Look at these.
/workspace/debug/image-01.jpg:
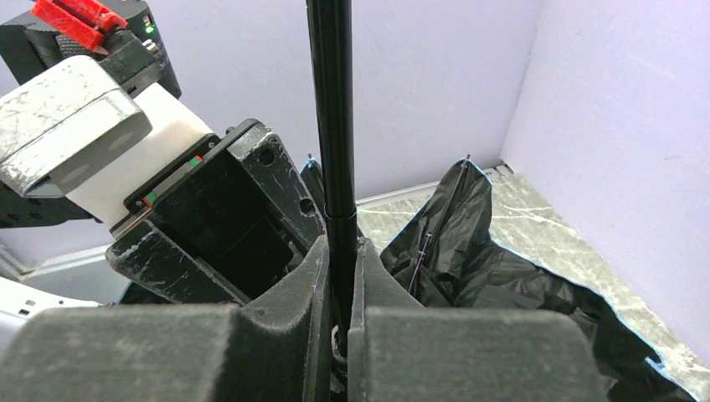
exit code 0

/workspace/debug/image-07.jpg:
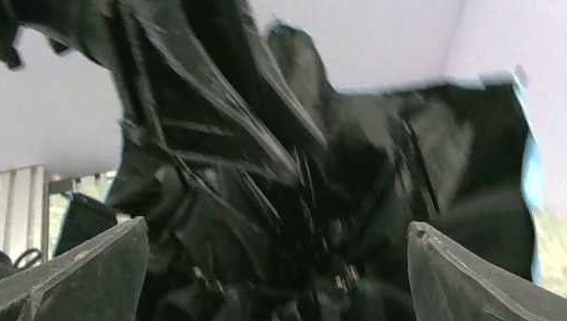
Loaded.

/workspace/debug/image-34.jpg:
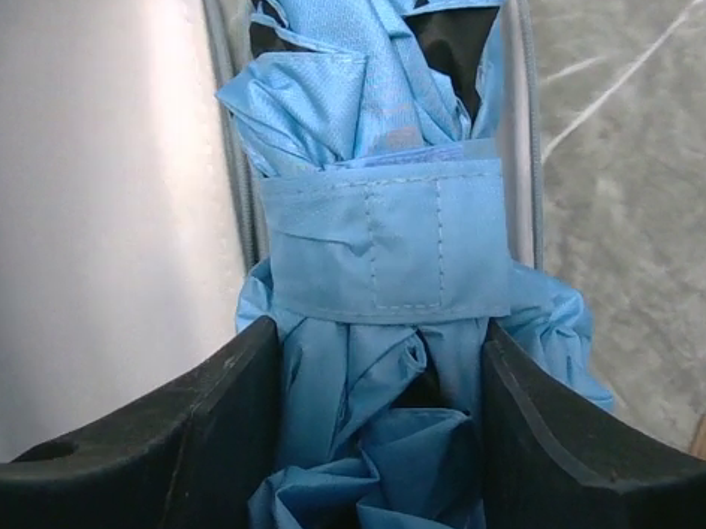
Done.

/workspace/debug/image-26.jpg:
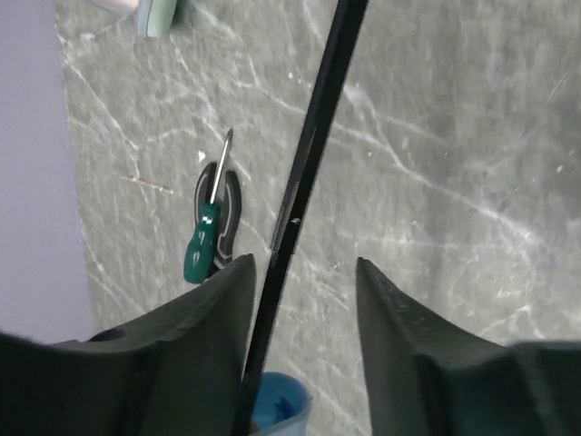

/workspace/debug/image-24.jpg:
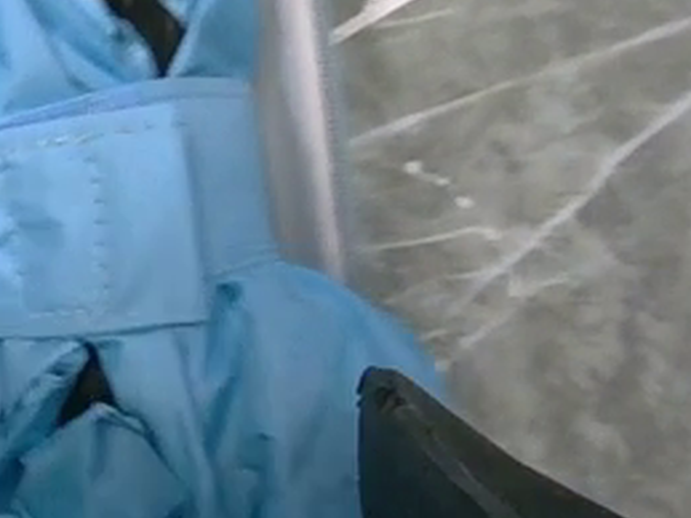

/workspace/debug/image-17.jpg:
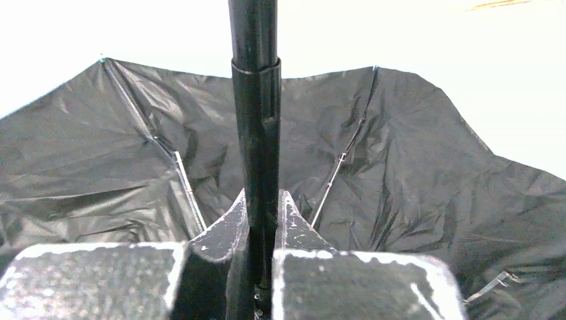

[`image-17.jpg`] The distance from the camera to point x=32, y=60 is thirty-six centimetres.
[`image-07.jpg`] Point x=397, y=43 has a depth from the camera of eighty-three centimetres.
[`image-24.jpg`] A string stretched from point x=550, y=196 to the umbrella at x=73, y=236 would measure twelve centimetres.
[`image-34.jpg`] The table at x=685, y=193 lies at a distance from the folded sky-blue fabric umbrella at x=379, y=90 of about seventeen centimetres.
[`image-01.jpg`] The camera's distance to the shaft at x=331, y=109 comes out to eight centimetres.
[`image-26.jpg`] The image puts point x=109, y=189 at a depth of fifty-three centimetres.
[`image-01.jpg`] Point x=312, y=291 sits nine centimetres from the camera.
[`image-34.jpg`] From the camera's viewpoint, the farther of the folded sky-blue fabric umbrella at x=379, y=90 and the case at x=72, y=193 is the case.
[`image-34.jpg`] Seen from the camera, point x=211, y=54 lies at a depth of nineteen centimetres.
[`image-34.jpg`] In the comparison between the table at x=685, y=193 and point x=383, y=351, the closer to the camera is point x=383, y=351.
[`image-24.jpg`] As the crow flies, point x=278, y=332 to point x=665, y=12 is thirteen centimetres.
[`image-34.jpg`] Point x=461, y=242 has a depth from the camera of twelve centimetres.
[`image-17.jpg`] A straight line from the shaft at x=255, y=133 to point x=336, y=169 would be thirty-one centimetres long.
